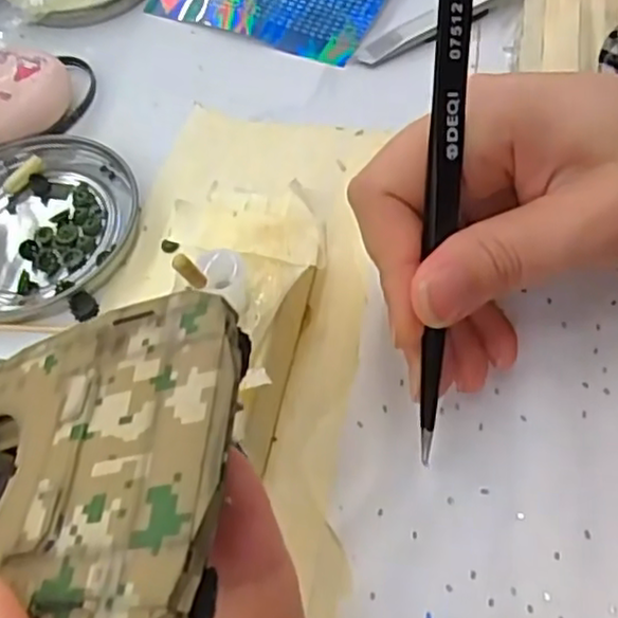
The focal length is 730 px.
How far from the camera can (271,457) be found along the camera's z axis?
0.222 metres

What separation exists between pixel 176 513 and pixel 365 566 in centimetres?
12.3

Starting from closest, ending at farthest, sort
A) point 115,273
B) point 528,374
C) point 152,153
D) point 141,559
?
point 141,559, point 528,374, point 115,273, point 152,153

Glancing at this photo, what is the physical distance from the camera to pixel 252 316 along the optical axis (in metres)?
0.209

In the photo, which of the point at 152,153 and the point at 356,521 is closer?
the point at 356,521

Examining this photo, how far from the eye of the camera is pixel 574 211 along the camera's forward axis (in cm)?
18.8

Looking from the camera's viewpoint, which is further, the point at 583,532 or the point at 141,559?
the point at 583,532

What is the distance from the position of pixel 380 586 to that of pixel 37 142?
20.6 cm

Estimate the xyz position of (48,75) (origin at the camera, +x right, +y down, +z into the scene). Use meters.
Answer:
(-0.105, -0.094, 0.290)

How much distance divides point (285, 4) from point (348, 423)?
19.8cm

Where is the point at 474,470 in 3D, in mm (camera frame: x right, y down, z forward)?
(48, 46, 215)

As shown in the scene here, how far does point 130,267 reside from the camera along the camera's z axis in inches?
10.38

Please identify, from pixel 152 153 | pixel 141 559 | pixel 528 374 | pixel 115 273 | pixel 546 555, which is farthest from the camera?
pixel 152 153

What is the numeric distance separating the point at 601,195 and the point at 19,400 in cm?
14.6

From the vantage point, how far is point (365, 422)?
22.4cm

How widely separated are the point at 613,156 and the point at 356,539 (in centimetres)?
12.5

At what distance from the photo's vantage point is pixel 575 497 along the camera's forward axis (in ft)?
0.682

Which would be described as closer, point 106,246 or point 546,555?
point 546,555

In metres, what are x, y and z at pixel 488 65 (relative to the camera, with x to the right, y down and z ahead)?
(0.076, -0.103, 0.299)

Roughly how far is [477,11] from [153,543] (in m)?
0.279

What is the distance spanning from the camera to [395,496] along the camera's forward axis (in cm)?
21.3

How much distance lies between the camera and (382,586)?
0.665ft

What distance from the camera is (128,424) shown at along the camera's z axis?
0.108m
